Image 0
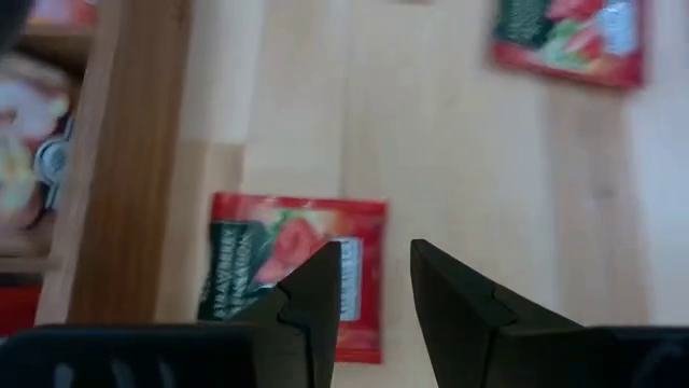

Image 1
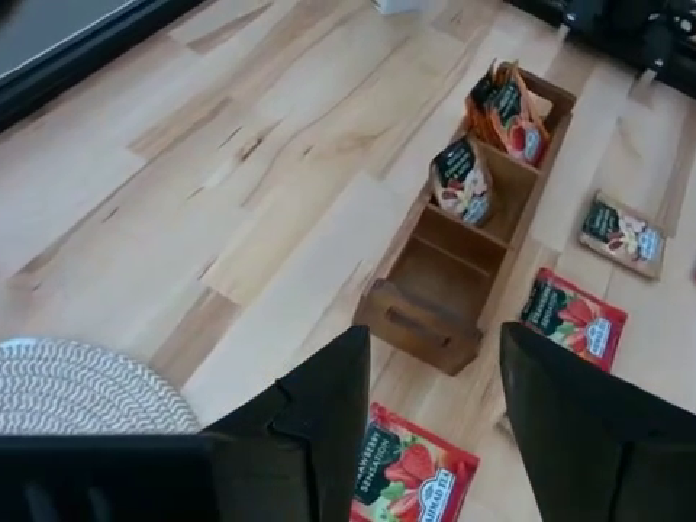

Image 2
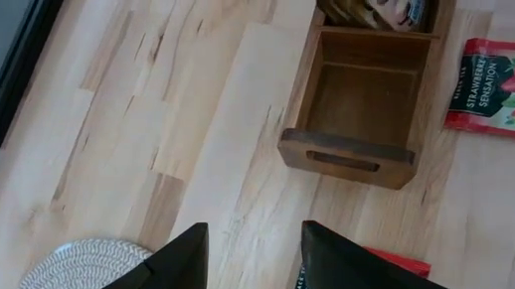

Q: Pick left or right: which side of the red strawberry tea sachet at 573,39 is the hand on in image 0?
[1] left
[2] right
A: 1
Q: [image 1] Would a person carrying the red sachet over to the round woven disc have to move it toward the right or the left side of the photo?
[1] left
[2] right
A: 1
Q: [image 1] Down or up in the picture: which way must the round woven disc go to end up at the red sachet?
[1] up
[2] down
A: 2
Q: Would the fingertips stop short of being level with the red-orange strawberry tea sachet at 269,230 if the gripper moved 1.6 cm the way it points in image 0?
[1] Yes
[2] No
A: 1
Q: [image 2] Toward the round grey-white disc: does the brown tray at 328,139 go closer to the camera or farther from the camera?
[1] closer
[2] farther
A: 2
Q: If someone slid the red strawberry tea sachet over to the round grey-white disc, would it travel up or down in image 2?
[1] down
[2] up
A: 1
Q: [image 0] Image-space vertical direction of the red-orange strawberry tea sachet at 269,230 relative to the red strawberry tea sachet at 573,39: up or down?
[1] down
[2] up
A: 1
